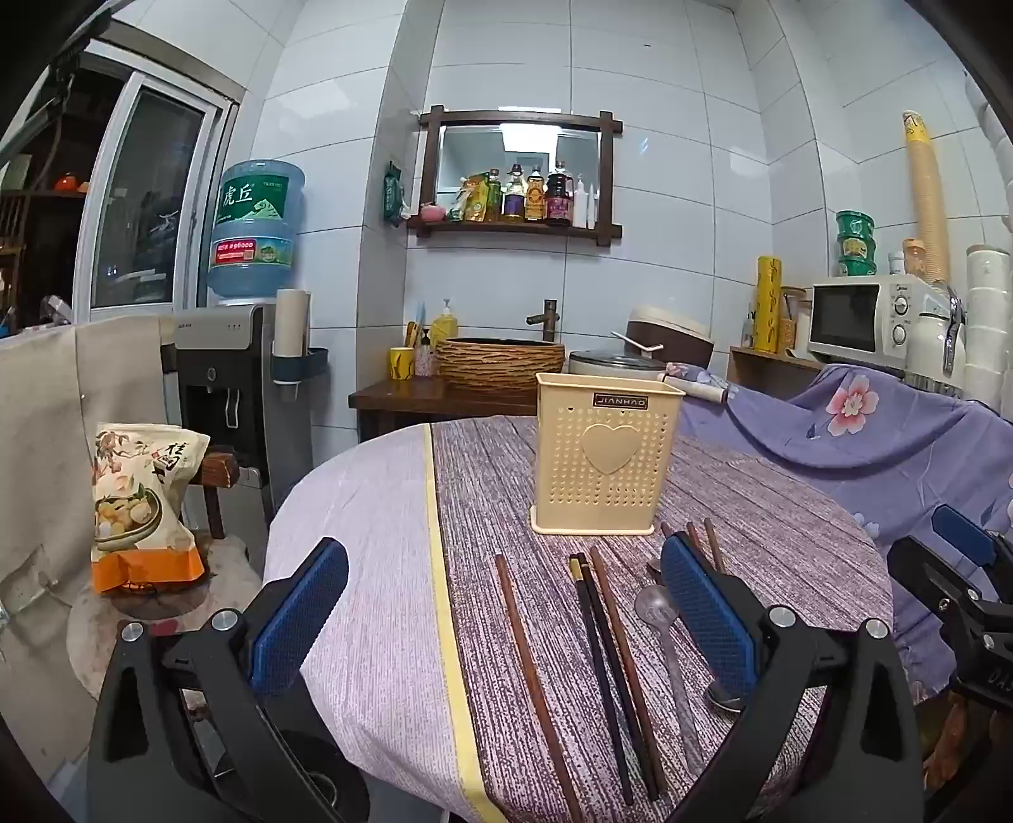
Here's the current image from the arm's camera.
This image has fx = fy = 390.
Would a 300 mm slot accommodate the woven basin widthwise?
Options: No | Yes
Yes
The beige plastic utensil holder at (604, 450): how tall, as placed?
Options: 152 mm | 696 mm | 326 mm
152 mm
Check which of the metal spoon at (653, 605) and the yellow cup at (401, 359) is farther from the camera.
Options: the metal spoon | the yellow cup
the yellow cup
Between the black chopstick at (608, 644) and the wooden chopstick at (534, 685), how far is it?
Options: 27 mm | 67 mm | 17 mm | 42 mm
67 mm
